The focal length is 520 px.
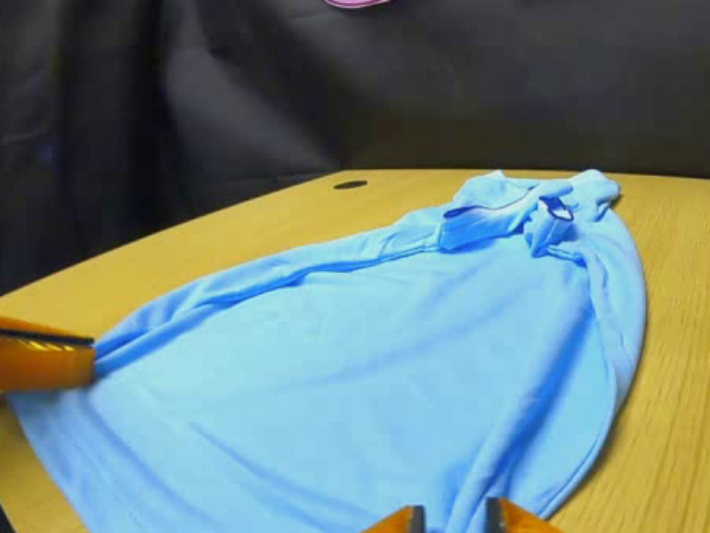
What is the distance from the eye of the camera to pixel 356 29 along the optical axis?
30.47 inches

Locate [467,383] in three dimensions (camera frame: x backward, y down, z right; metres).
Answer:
(-0.211, 0.058, 0.049)

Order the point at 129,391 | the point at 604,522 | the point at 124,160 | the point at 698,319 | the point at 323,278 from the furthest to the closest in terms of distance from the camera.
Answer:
the point at 124,160 → the point at 323,278 → the point at 129,391 → the point at 698,319 → the point at 604,522

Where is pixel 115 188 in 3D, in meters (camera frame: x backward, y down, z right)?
(-0.933, -0.181, -0.494)

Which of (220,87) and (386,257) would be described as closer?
(386,257)

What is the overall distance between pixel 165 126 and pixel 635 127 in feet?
3.034

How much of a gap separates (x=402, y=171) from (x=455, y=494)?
71.1cm

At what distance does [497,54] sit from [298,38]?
37.9cm

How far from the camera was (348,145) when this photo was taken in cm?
88.1

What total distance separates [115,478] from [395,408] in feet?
0.422

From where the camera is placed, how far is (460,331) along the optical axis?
256 millimetres

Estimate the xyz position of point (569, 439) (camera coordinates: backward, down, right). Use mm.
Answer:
(-161, 72, 77)

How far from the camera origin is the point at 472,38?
2.240 ft

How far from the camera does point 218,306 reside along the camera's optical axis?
0.335m

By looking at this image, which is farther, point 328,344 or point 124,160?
point 124,160

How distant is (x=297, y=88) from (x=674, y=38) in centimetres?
64.9

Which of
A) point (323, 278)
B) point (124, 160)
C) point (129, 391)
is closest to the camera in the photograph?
point (129, 391)

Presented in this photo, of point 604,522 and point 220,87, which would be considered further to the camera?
point 220,87

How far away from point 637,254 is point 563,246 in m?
0.055

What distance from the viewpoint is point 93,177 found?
0.884 metres

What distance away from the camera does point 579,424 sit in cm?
16.8

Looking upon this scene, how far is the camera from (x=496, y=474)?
150mm

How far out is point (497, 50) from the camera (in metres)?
0.671
